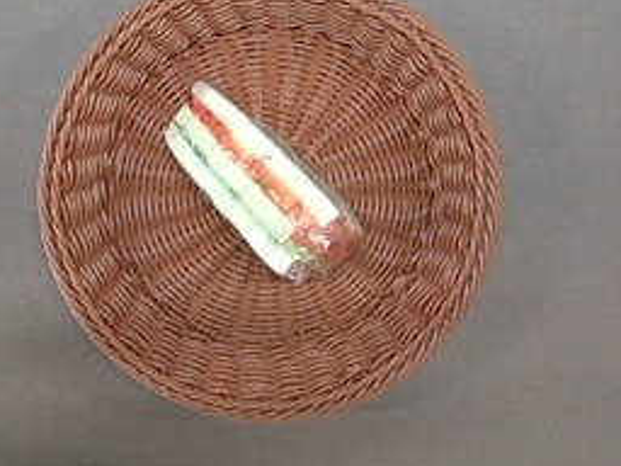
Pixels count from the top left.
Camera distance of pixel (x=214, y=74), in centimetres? Around 59.7 cm
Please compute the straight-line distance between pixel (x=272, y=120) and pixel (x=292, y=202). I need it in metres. Around 0.081 m
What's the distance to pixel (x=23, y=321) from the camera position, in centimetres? Around 62.8 cm
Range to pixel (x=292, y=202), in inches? Around 21.6 in
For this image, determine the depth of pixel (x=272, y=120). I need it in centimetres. Around 60.8 cm
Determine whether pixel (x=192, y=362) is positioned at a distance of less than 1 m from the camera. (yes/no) Yes
